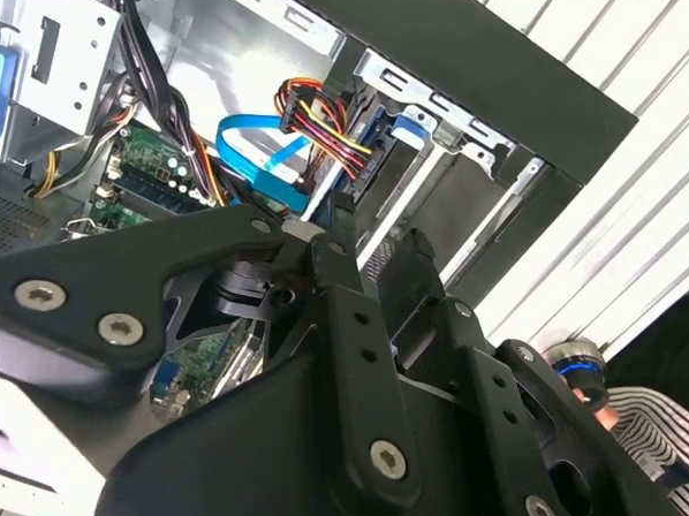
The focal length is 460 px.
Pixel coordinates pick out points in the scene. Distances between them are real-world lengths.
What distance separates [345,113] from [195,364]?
1.085 ft

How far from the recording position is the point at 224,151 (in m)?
0.204

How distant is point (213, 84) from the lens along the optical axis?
362 millimetres

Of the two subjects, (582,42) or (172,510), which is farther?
(582,42)

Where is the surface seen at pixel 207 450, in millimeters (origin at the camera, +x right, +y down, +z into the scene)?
(-19, 26, 62)

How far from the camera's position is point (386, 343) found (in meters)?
0.089

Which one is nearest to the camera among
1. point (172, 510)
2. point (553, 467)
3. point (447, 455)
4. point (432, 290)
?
point (172, 510)

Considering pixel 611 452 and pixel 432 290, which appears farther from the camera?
pixel 432 290

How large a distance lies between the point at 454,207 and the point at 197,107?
0.221 metres

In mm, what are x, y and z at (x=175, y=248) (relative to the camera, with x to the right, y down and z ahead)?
(-34, -2, 91)

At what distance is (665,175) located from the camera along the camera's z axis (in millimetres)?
392

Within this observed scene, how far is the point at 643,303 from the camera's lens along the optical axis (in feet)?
1.507

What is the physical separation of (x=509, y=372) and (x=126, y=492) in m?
0.079

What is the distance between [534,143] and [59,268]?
0.641ft

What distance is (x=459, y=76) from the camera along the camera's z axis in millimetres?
193

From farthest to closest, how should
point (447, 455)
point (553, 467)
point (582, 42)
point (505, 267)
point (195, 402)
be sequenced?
point (195, 402) → point (582, 42) → point (505, 267) → point (553, 467) → point (447, 455)

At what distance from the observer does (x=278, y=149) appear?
382 mm

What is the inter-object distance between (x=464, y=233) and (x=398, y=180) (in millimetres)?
48

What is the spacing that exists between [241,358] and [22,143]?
0.737 ft

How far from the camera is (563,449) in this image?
0.330 ft

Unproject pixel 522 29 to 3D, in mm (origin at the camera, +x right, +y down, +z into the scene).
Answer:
(135, -174, 344)

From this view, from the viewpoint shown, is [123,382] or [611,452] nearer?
[123,382]

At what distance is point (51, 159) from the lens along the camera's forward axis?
346mm
